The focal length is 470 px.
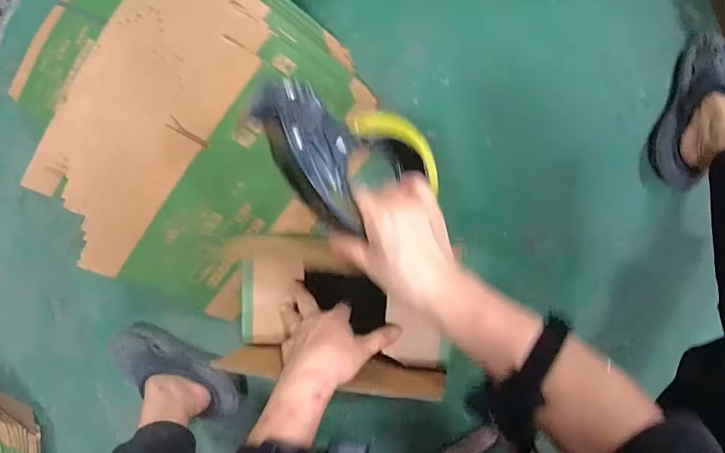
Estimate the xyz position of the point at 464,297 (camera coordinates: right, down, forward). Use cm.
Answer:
(7.7, 5.0, 33.7)

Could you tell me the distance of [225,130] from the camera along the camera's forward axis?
54.2 cm

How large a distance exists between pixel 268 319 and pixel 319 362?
0.153 meters

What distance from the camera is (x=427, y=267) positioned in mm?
345

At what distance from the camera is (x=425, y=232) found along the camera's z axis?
355 mm

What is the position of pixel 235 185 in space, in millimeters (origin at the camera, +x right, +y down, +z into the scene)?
(-163, -54, 590)

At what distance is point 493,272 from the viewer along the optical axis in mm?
627

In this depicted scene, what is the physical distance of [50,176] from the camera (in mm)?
546

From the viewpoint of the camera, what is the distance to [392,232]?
350mm

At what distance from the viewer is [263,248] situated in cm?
49.9

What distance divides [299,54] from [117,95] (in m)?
0.236

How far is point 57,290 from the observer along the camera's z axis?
2.642 ft

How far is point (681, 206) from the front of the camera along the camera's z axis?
539 mm

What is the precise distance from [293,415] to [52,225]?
2.537ft

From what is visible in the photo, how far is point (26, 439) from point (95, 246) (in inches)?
25.33

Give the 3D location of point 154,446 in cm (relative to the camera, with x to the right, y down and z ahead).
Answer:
(-26.8, 29.3, 52.3)
